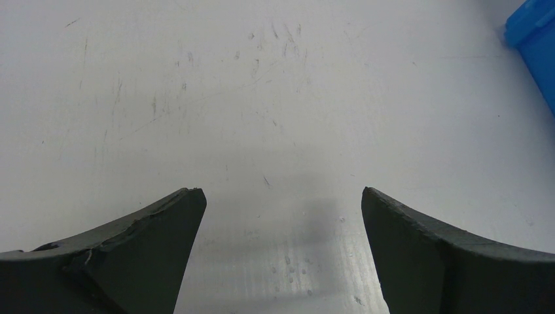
Camera distance of pixel <536, 242> (mm)? Return JSON.
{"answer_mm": 199}

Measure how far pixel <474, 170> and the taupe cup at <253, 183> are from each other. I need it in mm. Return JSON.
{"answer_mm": null}

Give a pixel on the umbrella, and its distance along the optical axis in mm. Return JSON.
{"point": null, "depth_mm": null}

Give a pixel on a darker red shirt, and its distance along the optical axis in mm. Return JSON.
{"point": null, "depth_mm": null}

How far from the camera would you say pixel <423, 67> is (mm)? Return JSON.
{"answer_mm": 249}

